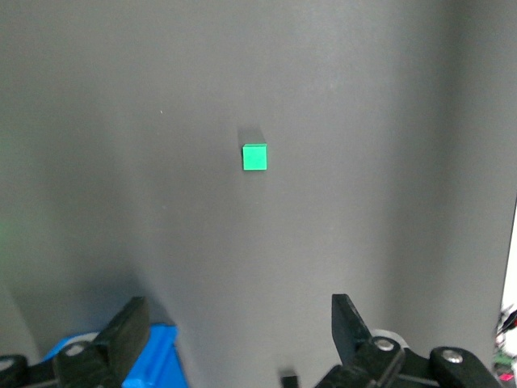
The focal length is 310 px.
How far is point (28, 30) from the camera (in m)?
0.461
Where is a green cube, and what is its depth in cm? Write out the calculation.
Position in the image: (254, 153)
Opposite edges: (254, 144), (254, 170)
Size in pixels = 170 - 144 = 26 px
True size ≈ 3.9 cm
Depth = focal length × true size / size in pixels = 310 × 3.9 / 26 = 46.5 cm
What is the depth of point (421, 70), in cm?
45.1
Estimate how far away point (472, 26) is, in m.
0.431
